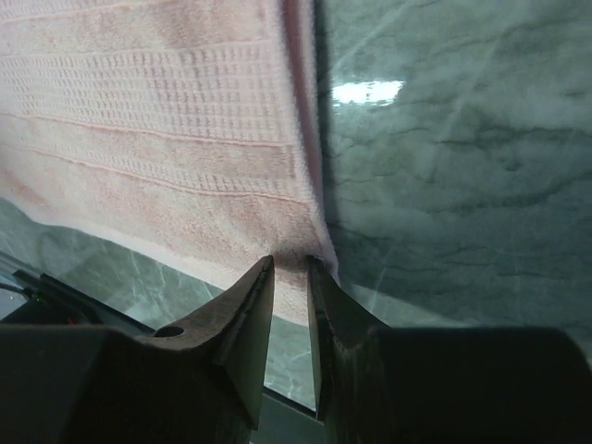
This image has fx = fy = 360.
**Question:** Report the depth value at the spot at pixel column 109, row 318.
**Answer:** 39.3 centimeters.

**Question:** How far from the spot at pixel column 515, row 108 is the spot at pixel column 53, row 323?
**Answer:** 53.2 centimeters.

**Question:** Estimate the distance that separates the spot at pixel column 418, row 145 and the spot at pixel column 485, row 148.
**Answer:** 1.7 centimeters.

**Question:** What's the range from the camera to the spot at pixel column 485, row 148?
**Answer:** 9.1 centimeters.

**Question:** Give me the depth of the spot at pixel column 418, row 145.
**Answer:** 10.0 centimeters.

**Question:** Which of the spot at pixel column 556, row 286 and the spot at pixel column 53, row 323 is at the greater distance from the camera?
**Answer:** The spot at pixel column 53, row 323.

